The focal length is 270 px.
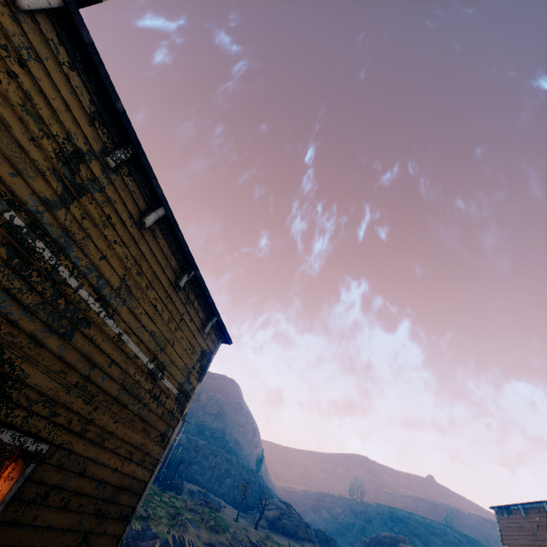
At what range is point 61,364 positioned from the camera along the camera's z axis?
390 centimetres

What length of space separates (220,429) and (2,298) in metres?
68.9

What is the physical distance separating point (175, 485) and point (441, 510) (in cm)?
7806

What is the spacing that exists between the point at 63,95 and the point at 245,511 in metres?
57.1

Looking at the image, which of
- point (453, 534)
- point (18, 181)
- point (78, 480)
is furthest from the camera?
point (453, 534)

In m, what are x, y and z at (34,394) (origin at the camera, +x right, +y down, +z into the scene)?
(-3.15, 1.60, 3.61)

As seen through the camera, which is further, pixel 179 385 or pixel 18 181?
pixel 179 385

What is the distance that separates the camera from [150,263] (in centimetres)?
529

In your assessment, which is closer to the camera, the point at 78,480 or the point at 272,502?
the point at 78,480

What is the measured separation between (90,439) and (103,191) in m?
4.00

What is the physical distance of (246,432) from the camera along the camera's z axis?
71.6 m

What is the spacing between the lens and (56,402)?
3.90m

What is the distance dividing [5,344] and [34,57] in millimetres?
3417

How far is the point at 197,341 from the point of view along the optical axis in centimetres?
713

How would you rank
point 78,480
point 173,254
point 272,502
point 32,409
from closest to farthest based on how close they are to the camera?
point 32,409
point 78,480
point 173,254
point 272,502

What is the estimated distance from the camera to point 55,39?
3.42m

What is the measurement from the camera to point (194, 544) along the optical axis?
19547 millimetres

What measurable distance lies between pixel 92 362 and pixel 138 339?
3.08 ft

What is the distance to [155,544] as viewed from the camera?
17.5m

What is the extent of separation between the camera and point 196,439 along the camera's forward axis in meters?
52.3

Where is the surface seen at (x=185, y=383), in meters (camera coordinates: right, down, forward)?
(-2.19, 2.74, 6.82)

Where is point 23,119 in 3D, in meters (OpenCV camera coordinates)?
(-2.91, -1.80, 3.18)

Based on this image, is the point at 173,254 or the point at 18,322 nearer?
the point at 18,322
